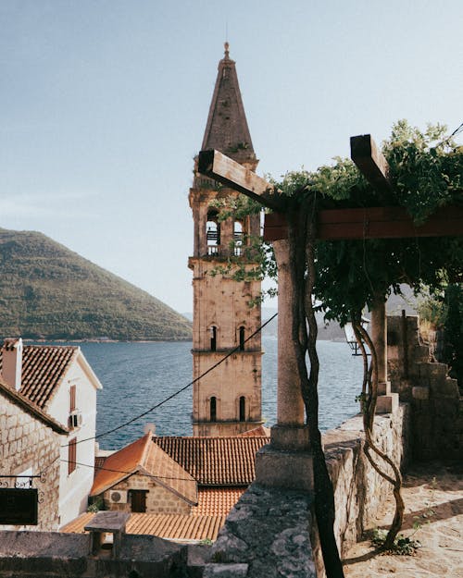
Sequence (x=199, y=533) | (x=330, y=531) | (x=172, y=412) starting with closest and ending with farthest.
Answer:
1. (x=330, y=531)
2. (x=199, y=533)
3. (x=172, y=412)

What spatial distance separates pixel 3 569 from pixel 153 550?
1330 millimetres

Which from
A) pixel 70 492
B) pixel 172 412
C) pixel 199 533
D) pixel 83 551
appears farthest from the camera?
pixel 172 412

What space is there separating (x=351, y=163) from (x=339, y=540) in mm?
3123

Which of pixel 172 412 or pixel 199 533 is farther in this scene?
pixel 172 412

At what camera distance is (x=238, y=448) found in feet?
70.4

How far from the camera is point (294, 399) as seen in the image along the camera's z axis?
3.91m

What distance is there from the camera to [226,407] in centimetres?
2609

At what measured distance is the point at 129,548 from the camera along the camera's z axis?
160 inches

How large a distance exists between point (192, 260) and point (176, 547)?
2195cm

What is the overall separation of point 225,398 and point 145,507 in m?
9.22

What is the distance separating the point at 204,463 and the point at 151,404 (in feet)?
173

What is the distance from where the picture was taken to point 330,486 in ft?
11.6

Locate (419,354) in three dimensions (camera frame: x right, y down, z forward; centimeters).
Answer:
(310, 109, 777)

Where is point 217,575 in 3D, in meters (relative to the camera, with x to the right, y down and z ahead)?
(-0.08, 1.59, 2.60)

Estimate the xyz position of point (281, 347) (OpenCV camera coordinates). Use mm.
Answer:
(419, 484, 3900)

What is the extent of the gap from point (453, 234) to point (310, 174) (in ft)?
3.90

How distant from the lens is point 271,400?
69.2 meters

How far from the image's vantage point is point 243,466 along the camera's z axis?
66.1 feet

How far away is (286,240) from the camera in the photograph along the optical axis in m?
3.93

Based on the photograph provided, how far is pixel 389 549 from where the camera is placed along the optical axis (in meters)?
4.36

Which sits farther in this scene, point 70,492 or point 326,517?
point 70,492

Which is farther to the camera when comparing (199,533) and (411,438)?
(199,533)
